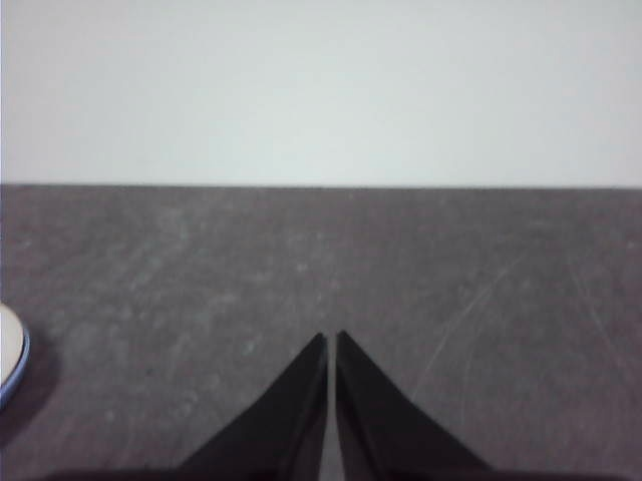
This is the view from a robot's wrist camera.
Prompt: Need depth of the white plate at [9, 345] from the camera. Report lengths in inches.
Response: 13.0

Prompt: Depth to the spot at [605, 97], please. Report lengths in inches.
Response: 26.2

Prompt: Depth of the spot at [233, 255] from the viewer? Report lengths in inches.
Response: 20.2

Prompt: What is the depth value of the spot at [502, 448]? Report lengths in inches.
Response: 10.9

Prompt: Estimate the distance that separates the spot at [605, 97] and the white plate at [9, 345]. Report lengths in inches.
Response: 30.5

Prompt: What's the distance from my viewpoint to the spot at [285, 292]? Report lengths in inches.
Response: 17.3

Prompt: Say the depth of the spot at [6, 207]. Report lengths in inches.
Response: 25.3

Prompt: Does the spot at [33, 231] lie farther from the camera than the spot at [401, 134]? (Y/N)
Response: N

